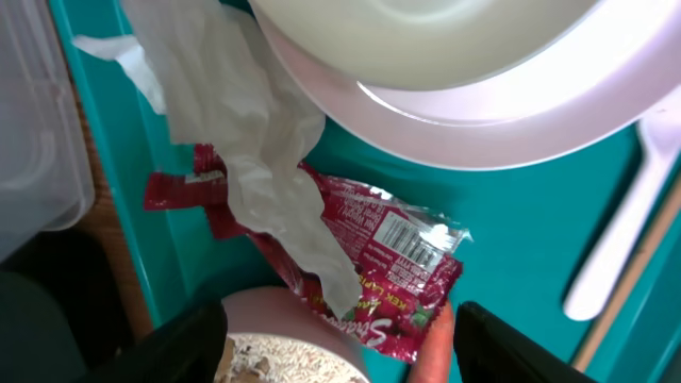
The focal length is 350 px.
If the wooden stick seen at column 613, row 304 stays put and the red snack wrapper seen at column 398, row 243 is nudged so they touch, which way is the red snack wrapper seen at column 398, row 243 nudged, left or right, as the camera sees it?
Answer:
right
Suppose the red snack wrapper seen at column 398, row 243 slid a tiny bit right within the picture. Would its on-screen distance from the wooden stick seen at column 613, row 304 grow?
Answer:
no
